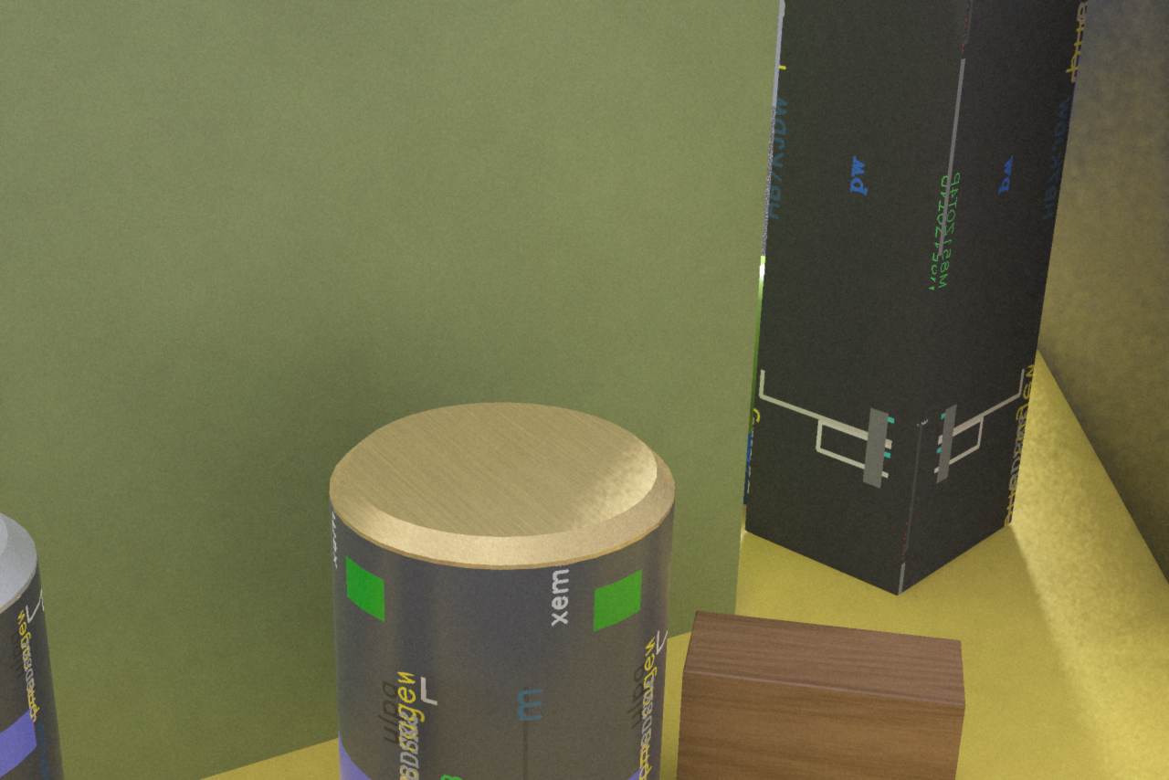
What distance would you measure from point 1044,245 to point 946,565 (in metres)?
0.110

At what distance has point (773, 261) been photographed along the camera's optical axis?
0.514 meters

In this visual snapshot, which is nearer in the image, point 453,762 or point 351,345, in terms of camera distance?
point 453,762

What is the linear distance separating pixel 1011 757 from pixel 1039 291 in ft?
0.534

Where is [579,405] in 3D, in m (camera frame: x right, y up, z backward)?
(-0.001, -0.004, -0.441)

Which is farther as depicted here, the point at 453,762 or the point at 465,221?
the point at 465,221

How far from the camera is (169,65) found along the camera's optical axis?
350 mm

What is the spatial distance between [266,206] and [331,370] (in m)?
0.046

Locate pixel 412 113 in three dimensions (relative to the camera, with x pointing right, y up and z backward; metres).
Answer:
(-0.041, 0.066, -0.384)

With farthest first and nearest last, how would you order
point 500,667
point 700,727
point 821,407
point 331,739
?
point 821,407
point 331,739
point 700,727
point 500,667

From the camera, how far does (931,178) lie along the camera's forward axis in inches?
18.34

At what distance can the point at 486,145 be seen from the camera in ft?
1.304

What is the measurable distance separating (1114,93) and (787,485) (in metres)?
0.166

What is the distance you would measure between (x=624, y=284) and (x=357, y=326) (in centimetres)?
7.7

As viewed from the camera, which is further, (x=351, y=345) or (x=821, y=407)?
(x=821, y=407)

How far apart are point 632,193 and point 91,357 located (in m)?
0.145

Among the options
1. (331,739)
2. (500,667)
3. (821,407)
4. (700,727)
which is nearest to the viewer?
(500,667)

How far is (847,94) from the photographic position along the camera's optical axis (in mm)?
478

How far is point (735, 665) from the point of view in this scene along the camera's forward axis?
1.287 ft

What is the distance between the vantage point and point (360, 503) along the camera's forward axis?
0.329m

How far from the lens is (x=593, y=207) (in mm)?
420

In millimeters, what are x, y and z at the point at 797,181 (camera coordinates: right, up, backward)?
(66, 64, -499)

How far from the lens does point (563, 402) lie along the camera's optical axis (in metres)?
0.438
